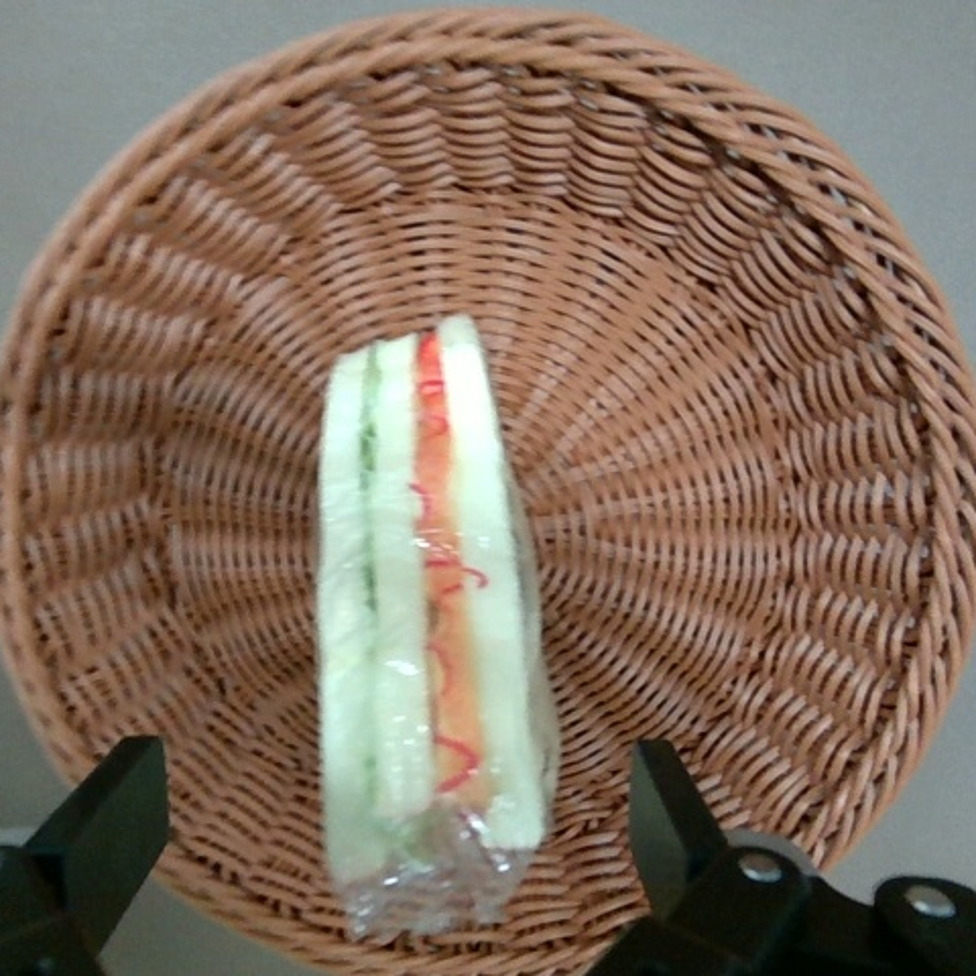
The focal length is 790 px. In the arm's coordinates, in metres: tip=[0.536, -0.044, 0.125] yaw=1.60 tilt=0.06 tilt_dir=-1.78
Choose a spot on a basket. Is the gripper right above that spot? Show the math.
Basket: pixel (783, 306)
Going straight down, the gripper lands at: (407, 740)
Offset right in the image ~ 0.105 m
Offset up in the image ~ 0.098 m
Image right, in the arm's axes = (cos(yaw), sin(yaw)) = (cos(1.60), sin(1.60)) = (-0.029, 1.000)
Image up, in the arm's axes = (-sin(yaw), cos(yaw)) = (-1.000, -0.029)
Move = offset right * image right + offset up * image up = 0.105 * (-0.029, 1.000) + 0.098 * (-1.000, -0.029) = (-0.101, 0.102) m
Goal = tip + move = (0.536, -0.044) + (-0.101, 0.102) = (0.435, 0.058) m
Distance to move = sqrt((-0.101)**2 + 0.102**2) = 0.144 m
Lined up (within 0.02 m)? 0.144 >= 0.02, so no
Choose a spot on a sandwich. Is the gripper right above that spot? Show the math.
Sandwich: pixel (423, 633)
Going straight down, the gripper lands at: (407, 740)
Offset right in the image ~ 0.003 m
Offset up in the image ~ 0.018 m
Image right, in the arm's axes = (cos(yaw), sin(yaw)) = (cos(1.60), sin(1.60)) = (-0.029, 1.000)
Image up, in the arm's axes = (-sin(yaw), cos(yaw)) = (-1.000, -0.029)
Move = offset right * image right + offset up * image up = 0.003 * (-0.029, 1.000) + 0.018 * (-1.000, -0.029) = (-0.018, 0.002) m
Goal = tip + move = (0.536, -0.044) + (-0.018, 0.002) = (0.518, -0.042) m
Distance to move = sqrt((-0.018)**2 + 0.002**2) = 0.018 m
Lined up (within 0.02 m)? 0.018 < 0.02, so yes
